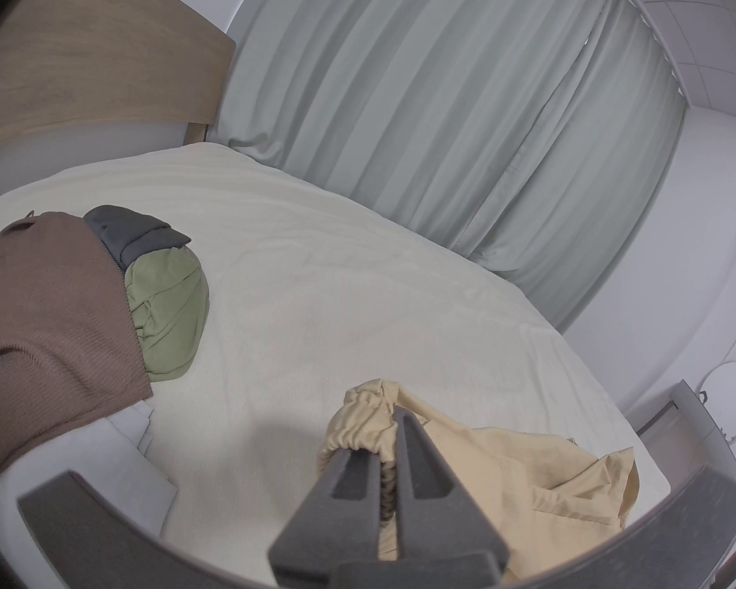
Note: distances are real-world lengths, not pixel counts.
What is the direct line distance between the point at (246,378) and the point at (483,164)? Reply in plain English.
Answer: In the real scene, the point at (246,378) and the point at (483,164) are separated by 1.295 meters, point to point.
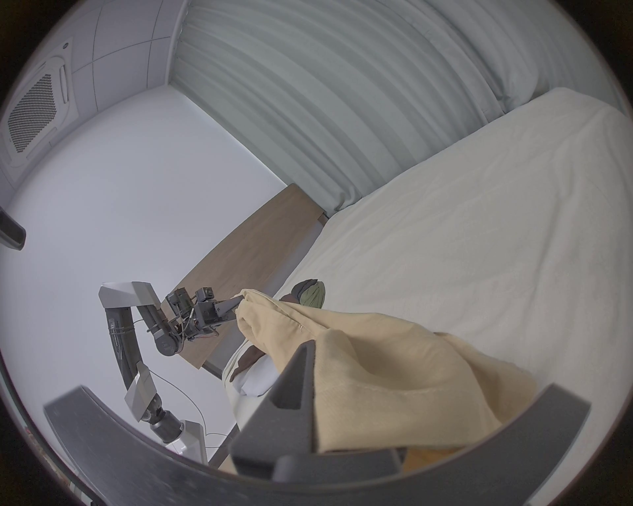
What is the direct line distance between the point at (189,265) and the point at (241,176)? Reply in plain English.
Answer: In the real scene, the point at (189,265) and the point at (241,176) are separated by 0.828 meters, point to point.
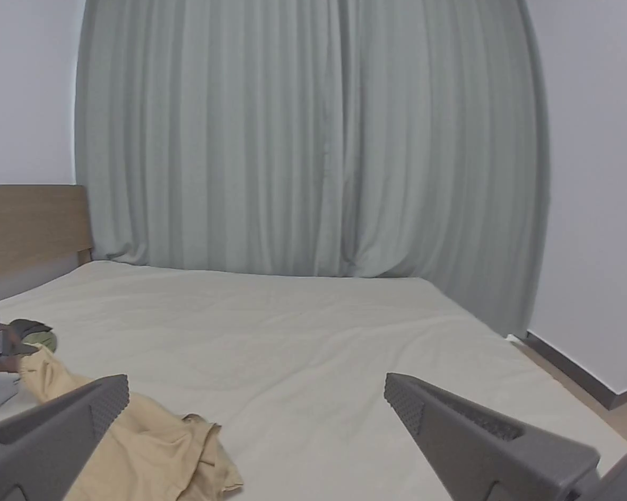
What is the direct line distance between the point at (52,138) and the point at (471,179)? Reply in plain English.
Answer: In the real scene, the point at (52,138) and the point at (471,179) are separated by 2.340 meters, point to point.
